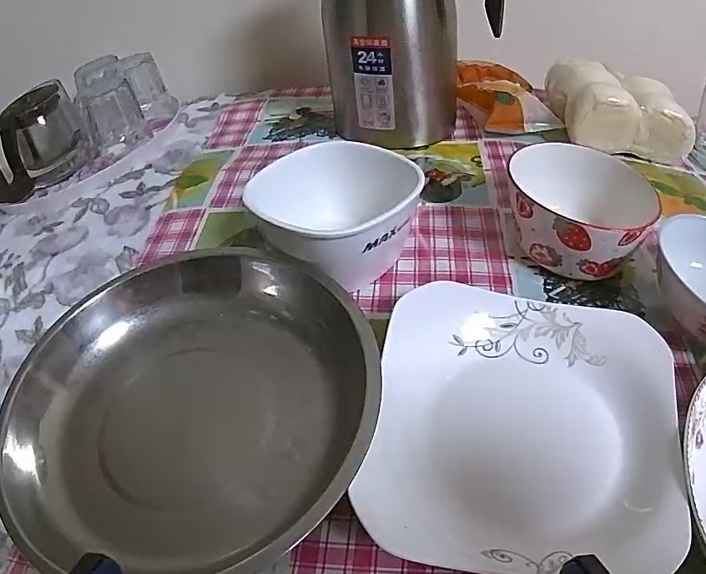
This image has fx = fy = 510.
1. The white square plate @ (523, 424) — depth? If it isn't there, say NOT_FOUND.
0.259 m
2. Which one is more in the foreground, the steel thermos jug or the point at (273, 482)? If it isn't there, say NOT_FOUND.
the point at (273, 482)
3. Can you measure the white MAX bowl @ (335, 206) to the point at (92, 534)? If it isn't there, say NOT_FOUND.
0.290 m
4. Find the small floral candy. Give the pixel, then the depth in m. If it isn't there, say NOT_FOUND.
NOT_FOUND
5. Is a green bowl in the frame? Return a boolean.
false
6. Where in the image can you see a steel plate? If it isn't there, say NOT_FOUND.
(185, 415)
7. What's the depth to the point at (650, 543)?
0.185 m
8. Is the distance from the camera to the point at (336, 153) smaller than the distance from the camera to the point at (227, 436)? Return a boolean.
false
